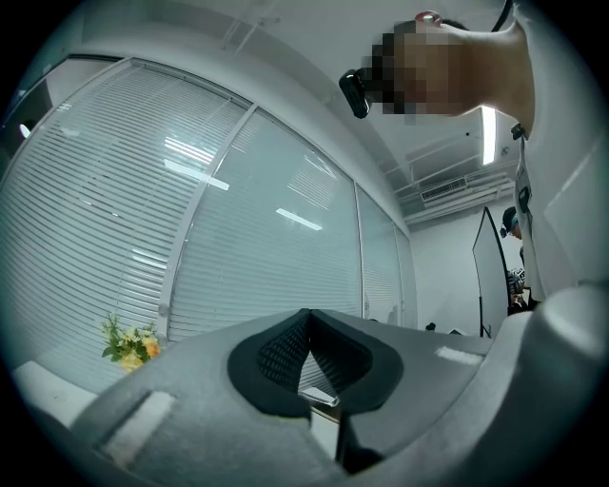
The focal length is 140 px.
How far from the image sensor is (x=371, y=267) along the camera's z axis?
1.17 metres

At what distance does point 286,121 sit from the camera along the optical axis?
89.1cm

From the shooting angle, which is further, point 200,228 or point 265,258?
point 265,258

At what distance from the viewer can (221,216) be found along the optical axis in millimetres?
510

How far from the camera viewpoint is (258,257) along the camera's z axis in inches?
22.73

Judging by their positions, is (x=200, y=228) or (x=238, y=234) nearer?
(x=200, y=228)

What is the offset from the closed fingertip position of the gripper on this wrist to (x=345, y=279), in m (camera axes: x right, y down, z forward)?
(0.253, 0.190, 0.797)

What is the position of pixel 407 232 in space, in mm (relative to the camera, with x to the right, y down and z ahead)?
(2122, -202, 2636)

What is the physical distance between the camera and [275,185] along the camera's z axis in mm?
721

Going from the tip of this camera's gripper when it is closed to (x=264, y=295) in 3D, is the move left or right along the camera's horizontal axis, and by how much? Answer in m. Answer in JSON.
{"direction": "left", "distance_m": 0.180}

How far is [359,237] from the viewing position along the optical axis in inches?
45.06

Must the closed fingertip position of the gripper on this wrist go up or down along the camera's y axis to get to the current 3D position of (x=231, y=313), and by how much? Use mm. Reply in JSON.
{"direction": "down", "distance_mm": 206}

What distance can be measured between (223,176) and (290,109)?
0.99 metres

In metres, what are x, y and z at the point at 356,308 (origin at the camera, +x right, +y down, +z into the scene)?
(0.346, 0.460, 0.909)

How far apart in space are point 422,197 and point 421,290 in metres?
1.74

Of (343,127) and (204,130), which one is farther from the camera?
(343,127)

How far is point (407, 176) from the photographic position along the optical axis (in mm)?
2265

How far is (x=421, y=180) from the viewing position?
2.14 m

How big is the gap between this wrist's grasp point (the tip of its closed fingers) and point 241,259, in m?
0.49

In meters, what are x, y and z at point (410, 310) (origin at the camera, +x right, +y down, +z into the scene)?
(1.612, 1.059, 1.807)

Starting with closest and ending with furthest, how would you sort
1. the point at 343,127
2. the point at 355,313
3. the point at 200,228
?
the point at 200,228 < the point at 355,313 < the point at 343,127

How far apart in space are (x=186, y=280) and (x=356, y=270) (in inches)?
38.90

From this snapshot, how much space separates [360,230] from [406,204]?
2.58 meters

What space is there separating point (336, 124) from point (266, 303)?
215.7 centimetres

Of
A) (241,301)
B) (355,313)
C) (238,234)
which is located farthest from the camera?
(355,313)

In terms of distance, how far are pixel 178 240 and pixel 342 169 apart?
4.406 feet

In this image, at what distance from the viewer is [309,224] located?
31.96 inches
